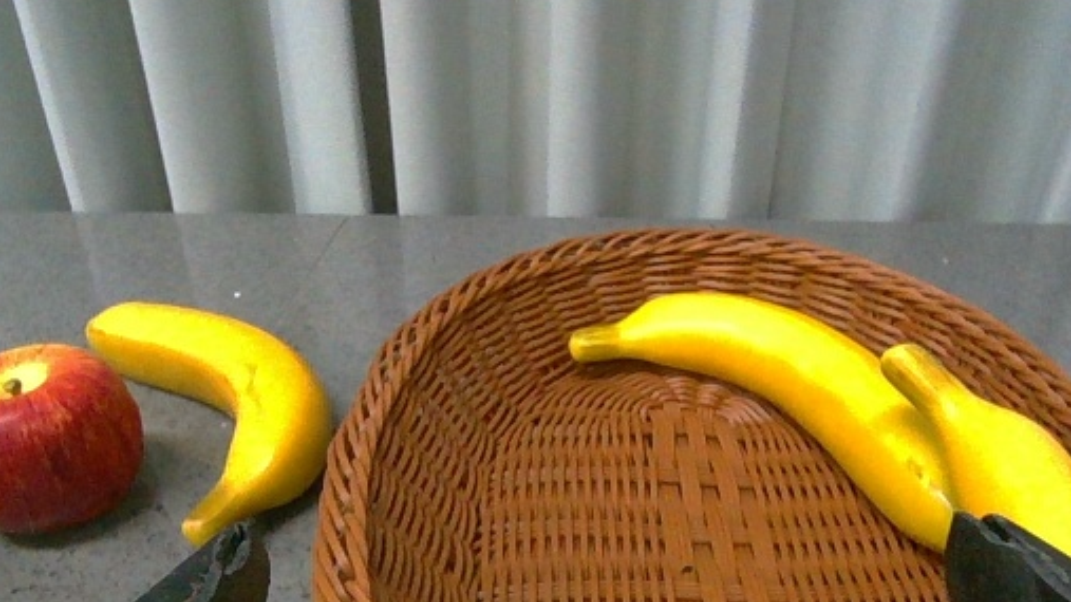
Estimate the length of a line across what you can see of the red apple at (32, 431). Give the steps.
Real span ≈ 7.3 cm
Endpoints: (12, 349), (57, 527)
Span in pixels = sqrt((57 - 12)^2 + (527 - 349)^2) = 184 px
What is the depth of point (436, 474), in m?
0.31
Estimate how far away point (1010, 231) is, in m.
0.60
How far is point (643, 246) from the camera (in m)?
0.41
